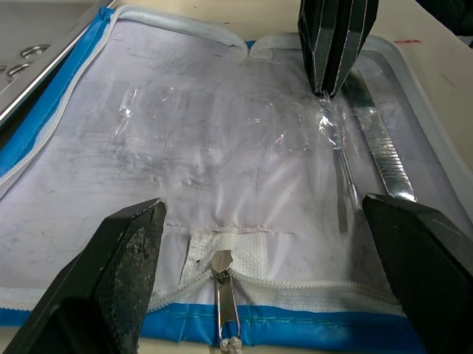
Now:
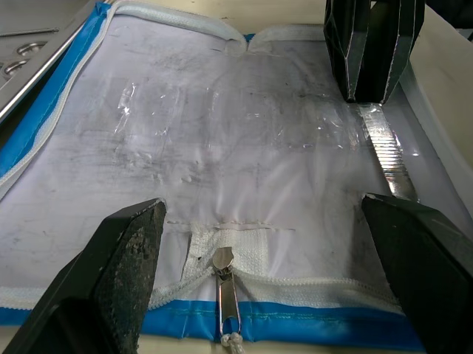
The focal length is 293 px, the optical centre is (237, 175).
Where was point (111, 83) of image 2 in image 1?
[113, 86]
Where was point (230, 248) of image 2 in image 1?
[229, 252]
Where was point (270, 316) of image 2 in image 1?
[268, 320]
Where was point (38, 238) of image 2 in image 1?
[36, 239]
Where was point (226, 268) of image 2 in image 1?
[225, 271]
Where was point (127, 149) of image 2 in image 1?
[127, 151]
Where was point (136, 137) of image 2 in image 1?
[137, 139]
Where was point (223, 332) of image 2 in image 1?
[222, 337]
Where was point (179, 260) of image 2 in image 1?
[178, 263]
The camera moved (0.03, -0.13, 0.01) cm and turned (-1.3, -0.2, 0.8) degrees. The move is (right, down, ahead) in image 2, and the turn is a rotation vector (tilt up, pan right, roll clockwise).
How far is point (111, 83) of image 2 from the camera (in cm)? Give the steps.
Match in image 1: (113, 86)
Lens distortion: small
Corrected for the turn = (113, 86) rotated by (1.3, 0.2, -0.8) degrees = (112, 81)
Parallax in y = 81 - 83 = -2 px, too small to triangulate
Depth: about 15.2 cm
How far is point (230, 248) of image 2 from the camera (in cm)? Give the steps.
Match in image 1: (229, 252)
Lens distortion: small
Corrected for the turn = (229, 252) rotated by (1.3, 0.2, -0.8) degrees = (231, 245)
Parallax in y = 245 - 248 = -3 px, too small to triangulate
Depth: about 9.5 cm
